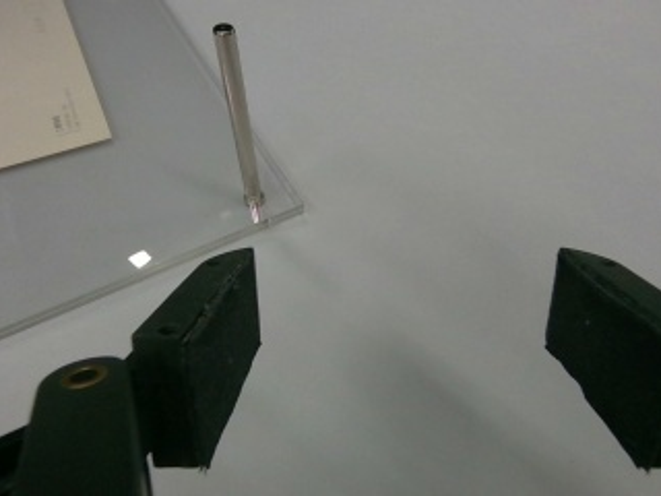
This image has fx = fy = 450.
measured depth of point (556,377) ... 5.4 inches
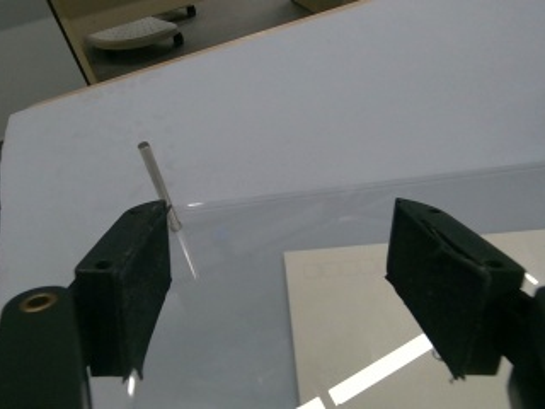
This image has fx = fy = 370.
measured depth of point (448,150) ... 10.8 inches
